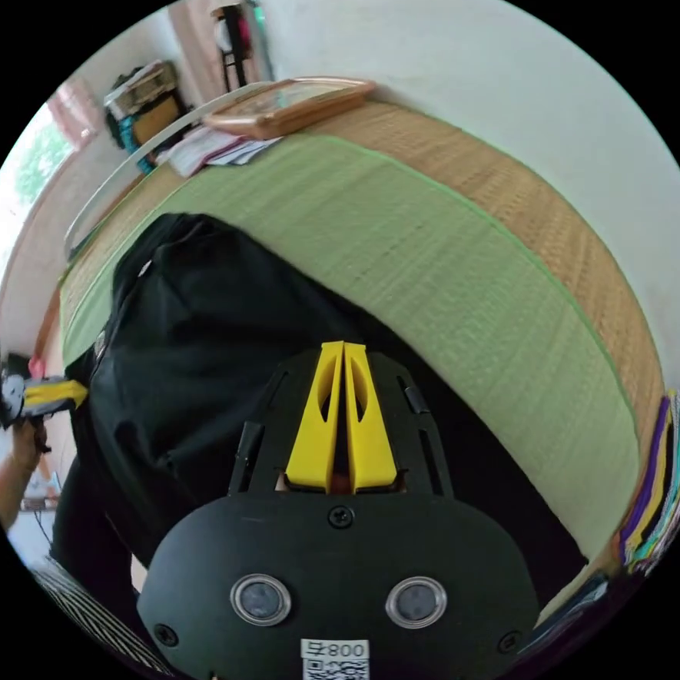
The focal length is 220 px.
I'm checking: the surface at <171, 317> further than 100 millimeters from the camera?
Yes.
Camera-to-surface at <396, 250> range, in millimeters? Just the number.
277
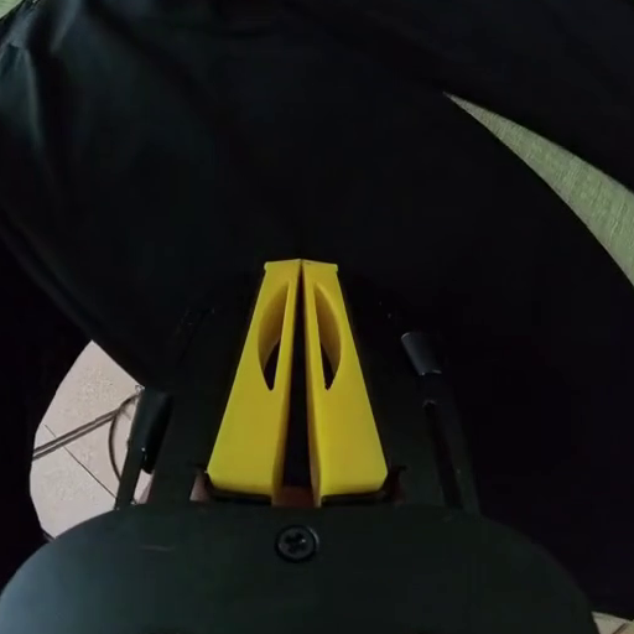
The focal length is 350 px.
I'm checking: the surface at <469, 530> further than 23 millimeters from the camera?
Yes.
Camera-to-surface at <603, 348> range, in millimeters? Just the number.
229
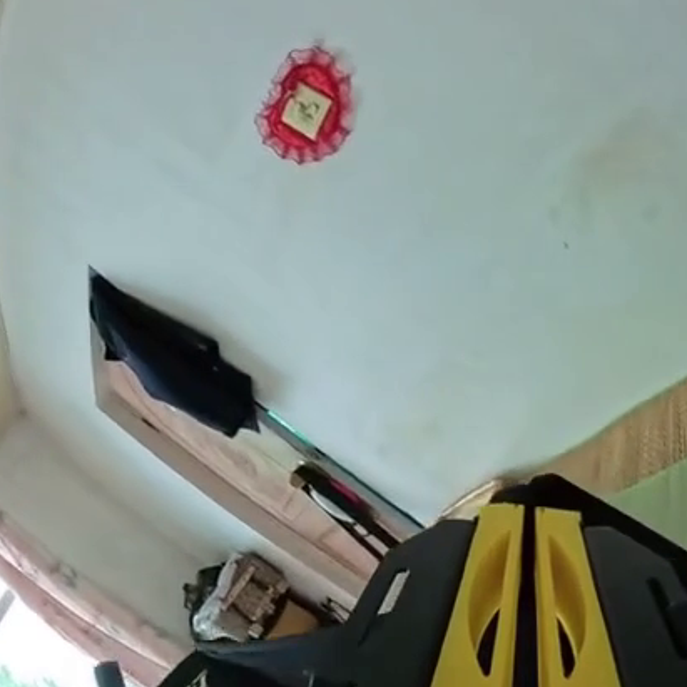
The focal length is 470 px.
I'm checking: the surface at <403, 129> further than 500 millimeters from the camera?
Yes.
Camera-to-surface at <555, 216> range, in millimeters? Just the number.
1103
